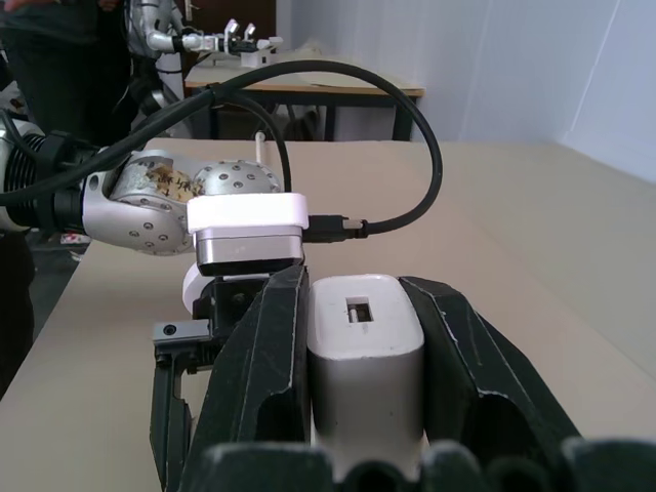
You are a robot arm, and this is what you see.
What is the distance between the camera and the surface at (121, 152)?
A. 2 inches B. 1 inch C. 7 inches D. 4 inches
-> C
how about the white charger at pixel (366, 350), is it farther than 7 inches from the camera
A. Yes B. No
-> B
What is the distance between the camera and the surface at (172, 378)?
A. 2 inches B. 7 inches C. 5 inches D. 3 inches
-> B
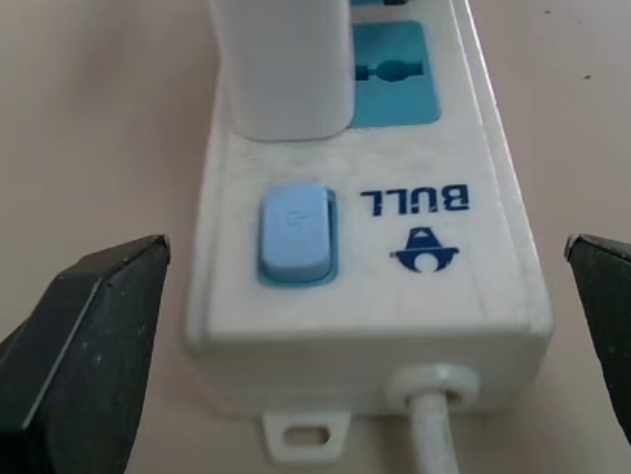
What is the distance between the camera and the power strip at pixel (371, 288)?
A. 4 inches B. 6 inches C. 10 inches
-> A
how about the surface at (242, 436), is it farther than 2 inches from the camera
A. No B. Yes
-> B
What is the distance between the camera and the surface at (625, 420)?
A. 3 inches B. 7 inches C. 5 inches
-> A
